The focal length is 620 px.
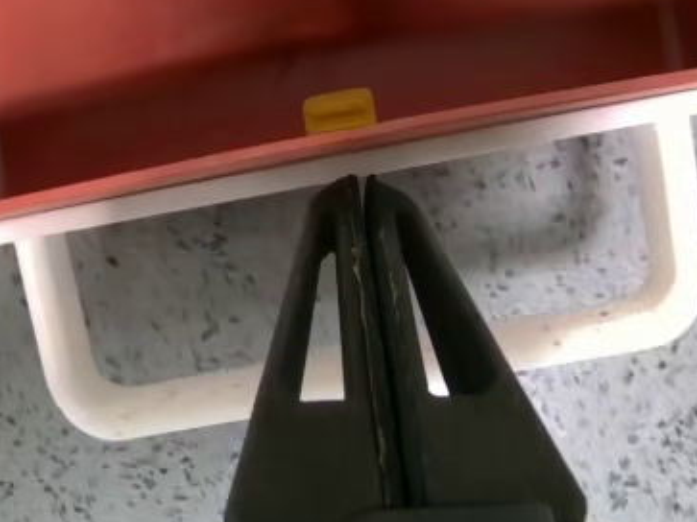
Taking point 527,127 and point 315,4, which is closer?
point 527,127

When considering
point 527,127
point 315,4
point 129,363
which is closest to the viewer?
point 527,127

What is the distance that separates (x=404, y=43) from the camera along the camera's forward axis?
16.1 cm

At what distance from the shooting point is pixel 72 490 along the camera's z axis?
183 millimetres

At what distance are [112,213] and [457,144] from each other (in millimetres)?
75

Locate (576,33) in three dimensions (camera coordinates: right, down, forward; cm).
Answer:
(6.0, -6.0, 16.3)

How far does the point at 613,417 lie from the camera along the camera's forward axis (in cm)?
18.8

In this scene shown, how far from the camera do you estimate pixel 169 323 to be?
17.8 cm

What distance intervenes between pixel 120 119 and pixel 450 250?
3.87 inches

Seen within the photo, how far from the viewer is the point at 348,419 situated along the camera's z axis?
82 mm

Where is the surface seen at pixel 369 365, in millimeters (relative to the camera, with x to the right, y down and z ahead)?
(3, 15, 91)

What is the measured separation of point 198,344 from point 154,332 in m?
0.013

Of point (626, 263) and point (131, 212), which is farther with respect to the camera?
point (626, 263)

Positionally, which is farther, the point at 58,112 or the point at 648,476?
the point at 648,476

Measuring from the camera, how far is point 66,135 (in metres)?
0.160

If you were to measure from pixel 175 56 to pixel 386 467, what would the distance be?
0.404 ft

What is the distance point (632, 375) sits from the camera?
187 millimetres

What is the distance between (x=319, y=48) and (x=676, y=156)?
3.50 inches

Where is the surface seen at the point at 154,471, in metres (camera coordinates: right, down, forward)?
(-0.058, 0.062, 0.183)

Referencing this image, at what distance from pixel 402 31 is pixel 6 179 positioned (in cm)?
11.3

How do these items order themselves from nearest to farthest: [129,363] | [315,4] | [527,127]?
[527,127]
[315,4]
[129,363]

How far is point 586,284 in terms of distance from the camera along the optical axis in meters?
0.183

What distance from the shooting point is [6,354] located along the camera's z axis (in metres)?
0.177
